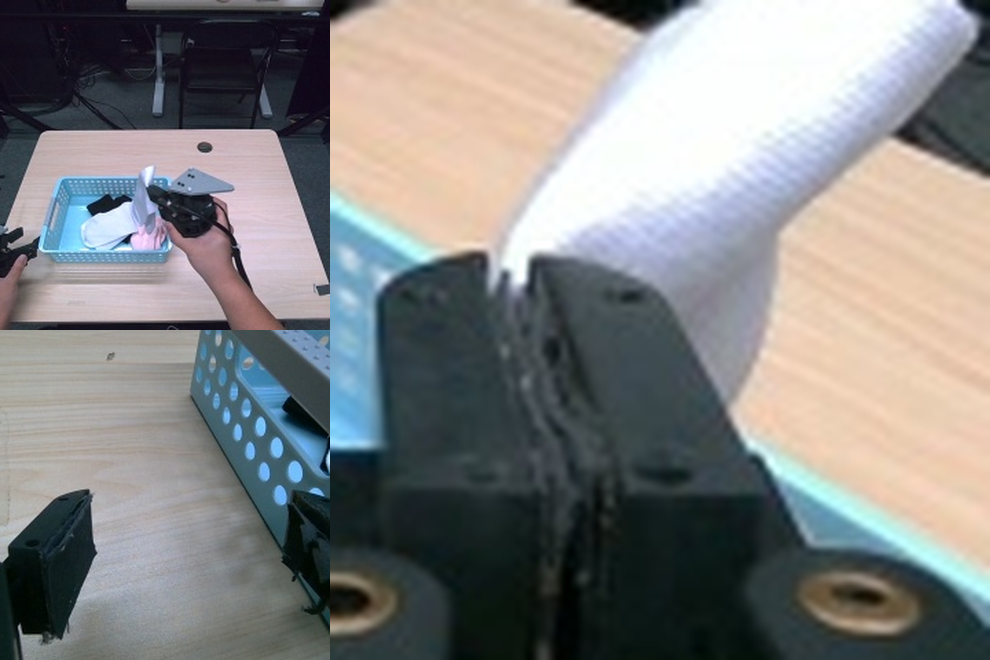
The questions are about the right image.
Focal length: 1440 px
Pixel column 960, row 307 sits 538mm from the camera.
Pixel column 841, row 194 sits 584mm from the camera.
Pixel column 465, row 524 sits 79mm from the camera.
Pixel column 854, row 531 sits 338mm from the camera.
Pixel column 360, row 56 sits 627mm from the camera.
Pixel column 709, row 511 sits 79mm from the camera.
